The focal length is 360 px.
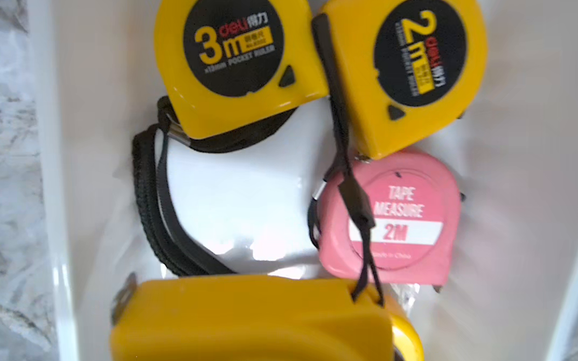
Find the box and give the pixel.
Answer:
(561, 50)

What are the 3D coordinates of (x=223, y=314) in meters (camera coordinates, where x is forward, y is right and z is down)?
(0.076, -0.014, 0.026)

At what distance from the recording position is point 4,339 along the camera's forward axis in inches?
6.77

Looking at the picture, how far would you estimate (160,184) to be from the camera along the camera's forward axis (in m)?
0.151

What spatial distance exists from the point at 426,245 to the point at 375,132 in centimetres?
5.6

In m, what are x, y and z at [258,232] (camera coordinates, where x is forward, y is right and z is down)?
(0.172, -0.015, 0.023)

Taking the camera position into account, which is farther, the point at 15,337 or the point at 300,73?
the point at 15,337

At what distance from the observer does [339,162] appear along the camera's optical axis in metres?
0.156

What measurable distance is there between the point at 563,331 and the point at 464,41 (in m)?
0.101

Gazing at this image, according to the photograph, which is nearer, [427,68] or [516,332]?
[427,68]

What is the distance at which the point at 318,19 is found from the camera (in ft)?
0.405

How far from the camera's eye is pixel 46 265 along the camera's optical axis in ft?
0.536

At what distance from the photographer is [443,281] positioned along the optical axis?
0.172 m

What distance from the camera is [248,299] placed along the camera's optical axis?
7.9 cm

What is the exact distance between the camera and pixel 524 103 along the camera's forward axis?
15.6 centimetres

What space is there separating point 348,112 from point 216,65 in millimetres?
52

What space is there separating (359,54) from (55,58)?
0.312 feet
